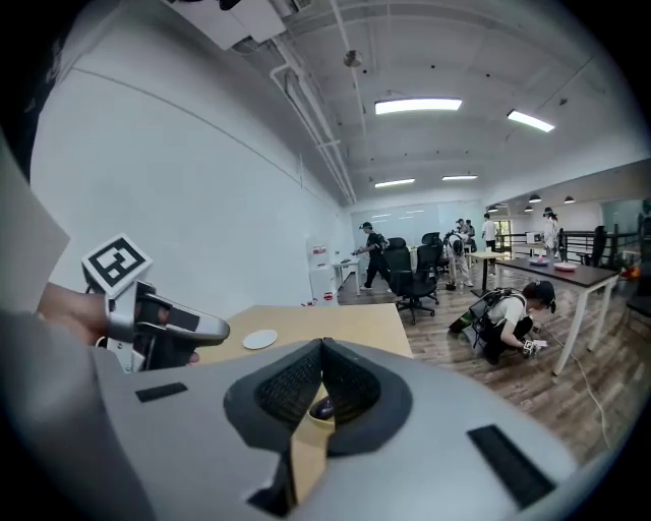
What's the depth to the point at 451,197?
Options: 395 cm | 760 cm
Answer: 395 cm
what's the real distance the point at 330,241 to the point at 318,156
Options: 95 cm | 192 cm
Answer: 192 cm
What is the distance between the camera and the point at 331,119?
Options: 365 cm | 205 cm
Answer: 205 cm
Straight-line distance, the point at 281,178 to the point at 451,197?
Options: 830 cm | 529 cm
Answer: 529 cm
Under 100 cm from the camera, the point at 281,178?
Options: Yes | No
Answer: No
Find the distance between the point at 330,241 and the camera.
Options: 514 cm | 325 cm
Answer: 325 cm
